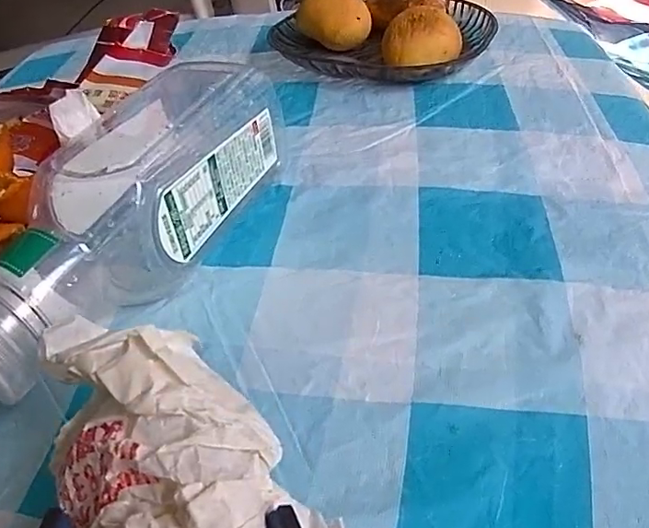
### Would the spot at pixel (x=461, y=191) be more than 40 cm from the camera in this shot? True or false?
false

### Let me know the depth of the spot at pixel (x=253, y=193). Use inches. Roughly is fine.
Roughly 10 in from the viewpoint.

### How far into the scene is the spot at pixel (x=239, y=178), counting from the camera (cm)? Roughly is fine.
22 cm.

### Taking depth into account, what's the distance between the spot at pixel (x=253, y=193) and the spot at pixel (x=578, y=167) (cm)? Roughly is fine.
Somewhere around 15 cm.

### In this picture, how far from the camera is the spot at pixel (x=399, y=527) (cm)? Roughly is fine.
Roughly 13 cm from the viewpoint.

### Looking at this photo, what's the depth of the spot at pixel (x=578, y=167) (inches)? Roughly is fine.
About 10 in.

